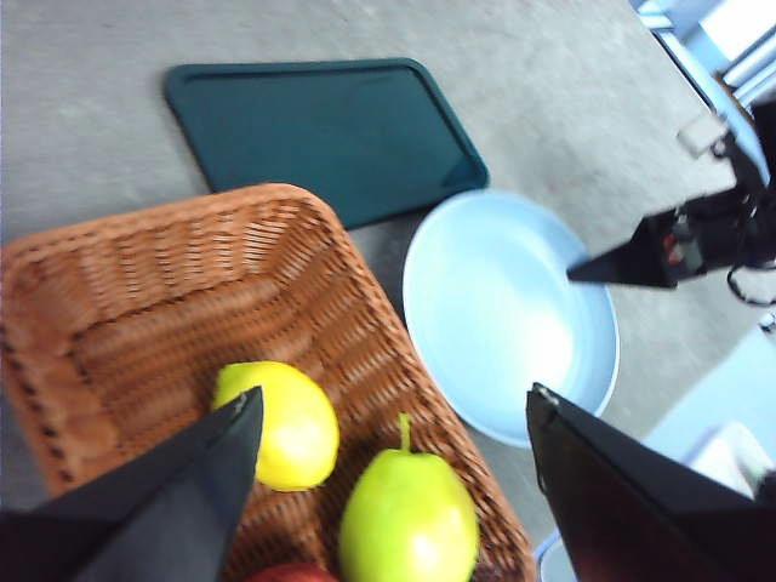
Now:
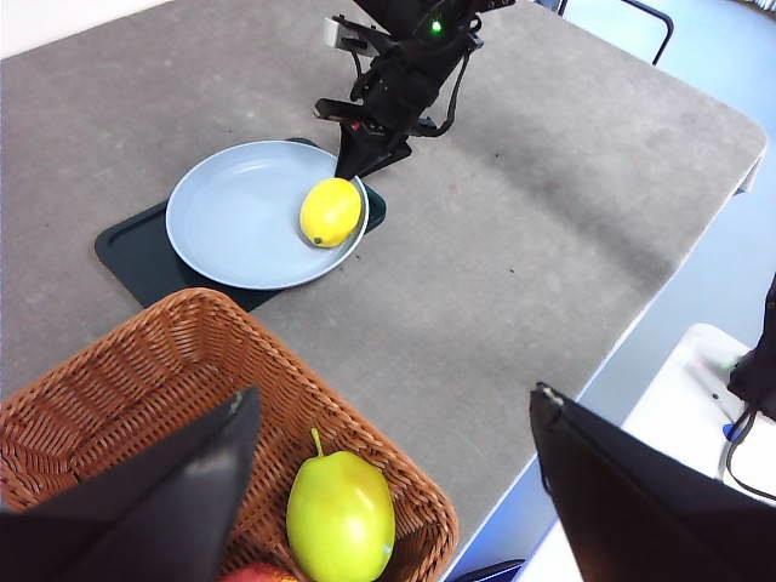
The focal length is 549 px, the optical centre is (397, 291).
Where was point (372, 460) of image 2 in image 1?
[456, 472]
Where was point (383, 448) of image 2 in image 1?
[473, 463]
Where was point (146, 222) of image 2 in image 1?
[229, 78]
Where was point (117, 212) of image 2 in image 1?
[196, 50]
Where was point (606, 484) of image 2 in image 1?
on the gripper
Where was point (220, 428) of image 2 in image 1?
on the gripper
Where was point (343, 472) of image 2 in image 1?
[441, 485]
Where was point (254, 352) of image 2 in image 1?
[345, 292]
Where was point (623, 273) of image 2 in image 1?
[689, 346]
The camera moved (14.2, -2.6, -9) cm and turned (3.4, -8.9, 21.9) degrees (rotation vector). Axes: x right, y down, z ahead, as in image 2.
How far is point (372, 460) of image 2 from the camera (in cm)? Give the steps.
In image 1: (456, 472)
Lens distortion: small
With the camera's turn undone = (456, 472) rotated by (-3.4, 8.9, -21.9) degrees = (619, 462)
Disparity in x = 619 − 372 = 247 px
Pixels from centre = 619 − 397 = 222 px
Depth = (focal length × move right − pixels from centre × move ahead) / disparity = (549 × 14.2 − 222 × (-9)) / 247 = (7795.8 − (-1998)) / 247 = 9793.8 / 247 = 39.7 cm
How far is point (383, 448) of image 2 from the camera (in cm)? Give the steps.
In image 1: (473, 463)
Lens distortion: small
With the camera's turn undone = (473, 463) rotated by (-3.4, 8.9, -21.9) degrees = (633, 447)
Disparity in x = 633 − 383 = 250 px
Pixels from centre = 633 − 397 = 236 px
Depth = (focal length × move right − pixels from centre × move ahead) / disparity = (549 × 14.2 − 236 × (-9)) / 250 = (7795.8 − (-2124)) / 250 = 9919.8 / 250 = 39.7 cm
